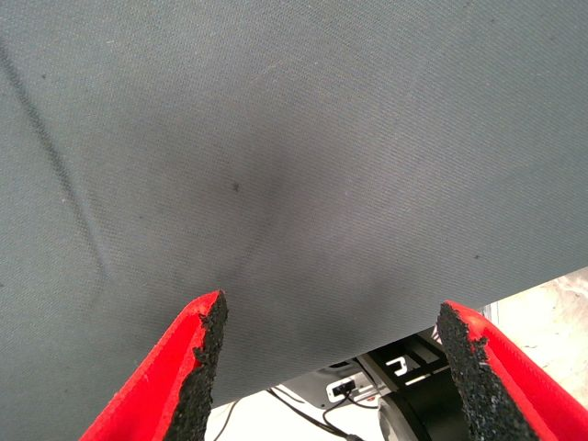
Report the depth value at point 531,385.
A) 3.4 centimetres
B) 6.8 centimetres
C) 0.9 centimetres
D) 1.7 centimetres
B) 6.8 centimetres
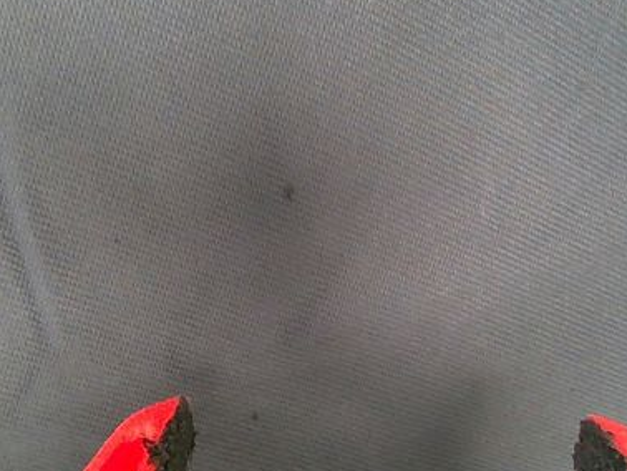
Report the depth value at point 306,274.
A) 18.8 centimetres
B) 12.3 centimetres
B) 12.3 centimetres
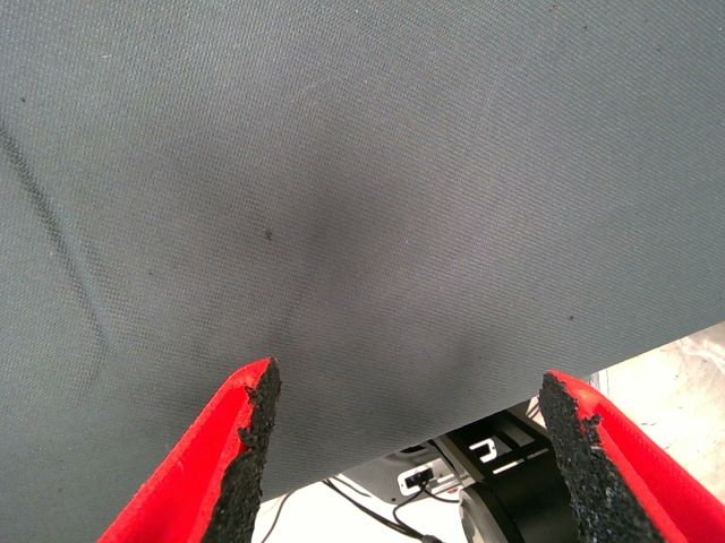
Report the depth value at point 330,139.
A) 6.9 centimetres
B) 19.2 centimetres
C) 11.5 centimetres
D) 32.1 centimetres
C) 11.5 centimetres
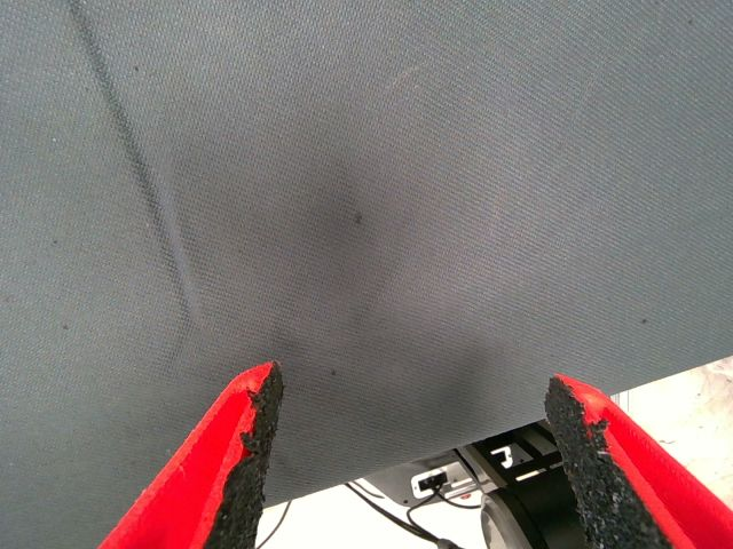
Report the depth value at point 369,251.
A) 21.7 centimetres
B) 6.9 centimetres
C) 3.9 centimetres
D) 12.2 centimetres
D) 12.2 centimetres
